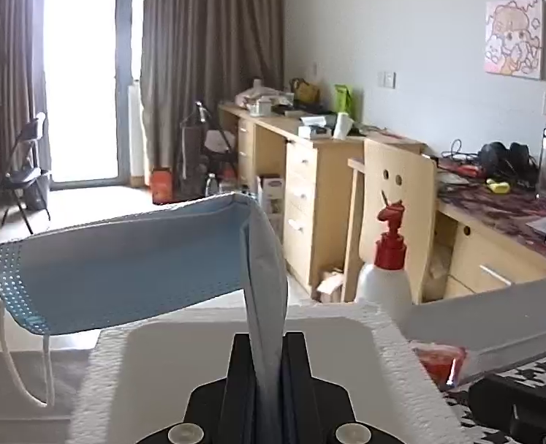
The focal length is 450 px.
Q1. Kindly provide the distance between the spot at pixel (409, 157) and the spot at pixel (528, 122). Answer in feet.
A1. 2.1 ft

Q2. Kindly provide the distance between the spot at pixel (384, 139) and the spot at pixel (396, 141). Answer in feet.
A2. 0.2 ft

Q3. Kindly provide the distance between the spot at pixel (452, 47) and the spot at pixel (42, 107). Answer in feet.
A3. 10.1 ft

Q4. How far does the camera sit from the spot at pixel (452, 47) in feet?
A4. 5.8 ft

Q5. Depth order question: does the spot at pixel (409, 157) come after the spot at pixel (396, 141) going away from the camera? True or false?
A5. false

Q6. Need depth of the spot at pixel (99, 125) from the camera. Answer in feet.
A6. 11.7 ft

Q7. For my depth test, please say which of the spot at pixel (42, 107) and the spot at pixel (528, 122) is the farther object.
A7. the spot at pixel (42, 107)

Q8. For this image, determine the depth of the spot at pixel (384, 139). Answer in feet.
A8. 6.7 ft

